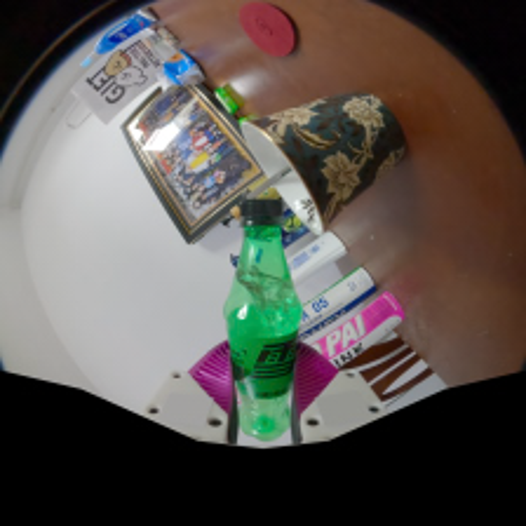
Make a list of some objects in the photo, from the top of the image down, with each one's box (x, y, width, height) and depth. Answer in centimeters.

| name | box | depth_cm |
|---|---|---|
| framed photo | [122, 87, 143, 157] | 55.3 |
| small green object | [214, 87, 26, 28] | 37.0 |
| floral lampshade | [242, 94, 164, 141] | 9.1 |
| blue plastic package | [282, 209, 28, 40] | 47.7 |
| pink book | [308, 291, 96, 78] | 30.6 |

